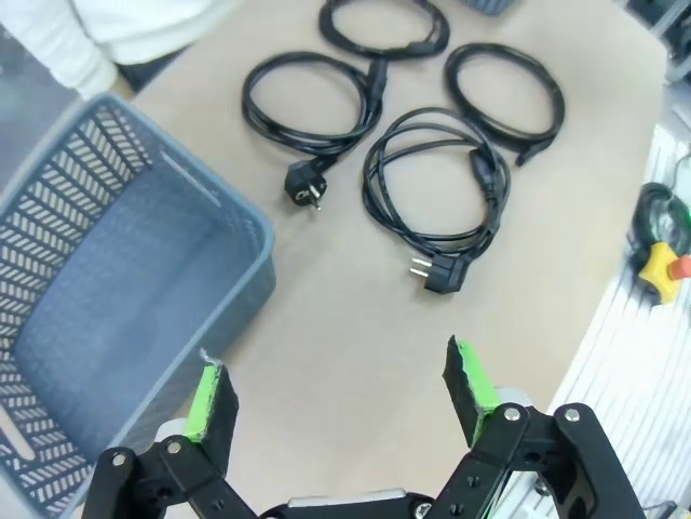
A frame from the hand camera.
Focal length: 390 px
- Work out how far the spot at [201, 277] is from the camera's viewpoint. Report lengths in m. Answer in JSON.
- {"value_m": 0.364}
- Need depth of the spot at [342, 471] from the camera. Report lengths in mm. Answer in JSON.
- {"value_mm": 331}
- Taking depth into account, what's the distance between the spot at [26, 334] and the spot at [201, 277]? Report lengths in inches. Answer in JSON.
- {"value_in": 9.2}
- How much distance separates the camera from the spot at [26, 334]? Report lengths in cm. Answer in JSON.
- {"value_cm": 33.1}
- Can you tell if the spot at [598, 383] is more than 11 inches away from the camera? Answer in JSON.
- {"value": true}
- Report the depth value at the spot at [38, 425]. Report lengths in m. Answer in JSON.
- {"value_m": 0.278}
